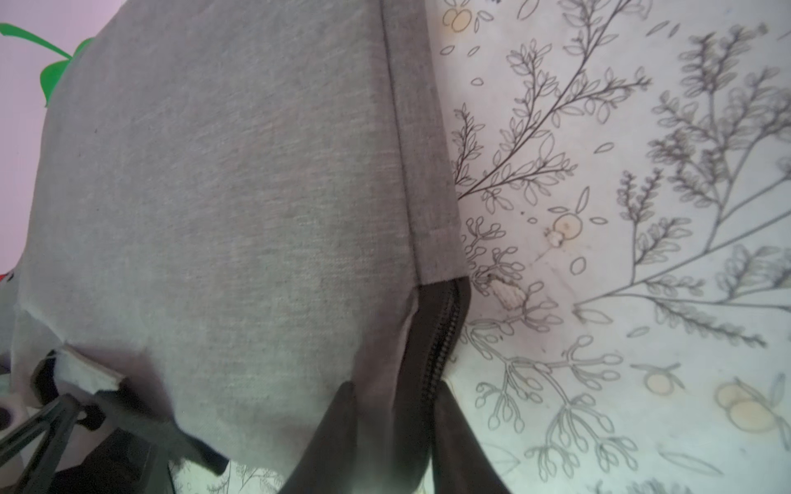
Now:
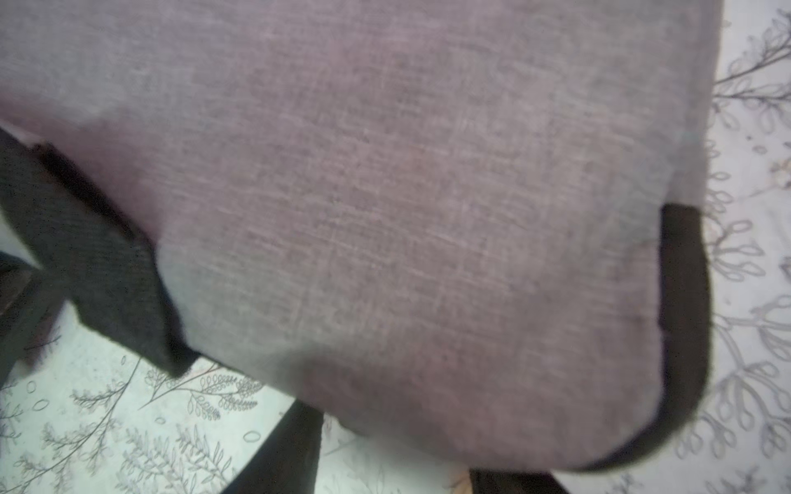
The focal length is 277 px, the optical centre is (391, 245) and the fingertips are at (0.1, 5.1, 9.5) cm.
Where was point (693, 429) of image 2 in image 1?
[547, 456]
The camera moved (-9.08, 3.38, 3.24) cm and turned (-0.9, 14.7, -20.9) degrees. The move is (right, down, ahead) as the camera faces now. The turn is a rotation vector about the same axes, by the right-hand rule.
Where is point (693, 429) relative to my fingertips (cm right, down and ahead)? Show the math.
In image 1: (547, 456)
Lens distortion: small
Without the rotation = (547, 456) rotated by (0.9, -14.7, 20.9) degrees = (389, 461)
Parallax in x = 389 - 693 = -304 px
Pixels from centre = 389 - 391 = -2 px
Depth = (focal length * move right - pixels from centre * move ahead) / parallax = (277 * (-9.08) - (-2) * 3.24) / (-304) = (-2515.16 - (-6.48)) / (-304) = -2508.68 / (-304) = 8.3 cm
Right of the camera: about 9.0 cm
Down from the camera: about 5.2 cm
Offset = (right, down, depth) - fingertips = (9.0, 5.2, 8.3) - (0.1, 5.1, 9.5) = (8.9, 0.1, -1.2) cm
Between the fingers? no
